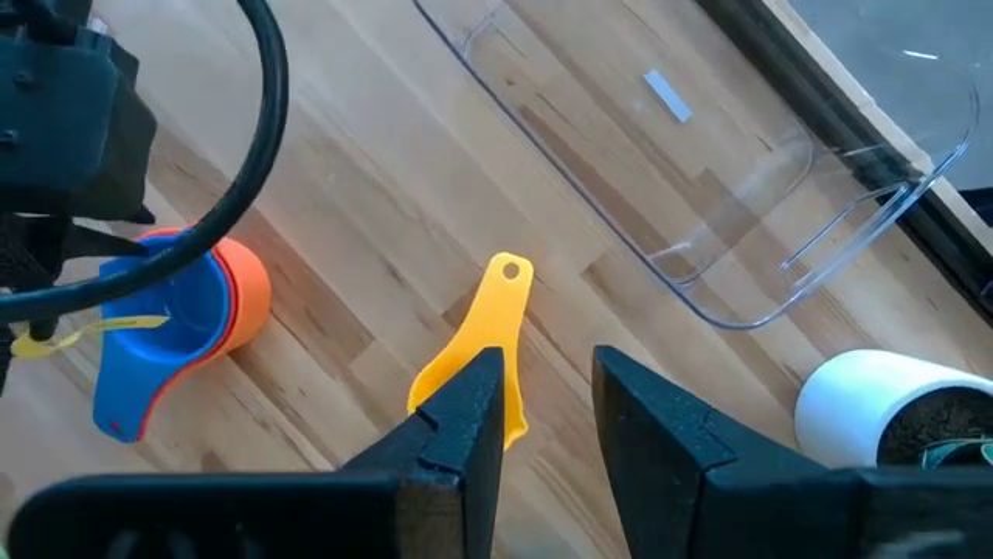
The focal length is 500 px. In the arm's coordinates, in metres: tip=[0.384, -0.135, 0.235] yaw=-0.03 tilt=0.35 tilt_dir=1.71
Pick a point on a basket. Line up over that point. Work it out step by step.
Basket: at (667, 185)
Going straight down, the gripper lands at: (542, 302)
Gap right in the image ≈ 0.086 m
Gap up in the image ≈ 0.082 m
Image right, in the arm's axes = (cos(yaw), sin(yaw)) = (cos(-0.03), sin(-0.03)) = (1.000, -0.030)
Image up, in the arm's axes = (-sin(yaw), cos(yaw)) = (0.030, 1.000)
Move = gap right × image right + gap up × image up = 0.086 × (1.000, -0.030) + 0.082 × (0.030, 1.000) = (0.088, 0.079) m
New position = tip + move = (0.384, -0.135) + (0.088, 0.079) = (0.472, -0.056) m
Length of the move = √(0.088² + 0.079²) = 0.118 m
Lined up already (within 0.02 m)? 0.118 ≥ 0.02, so no
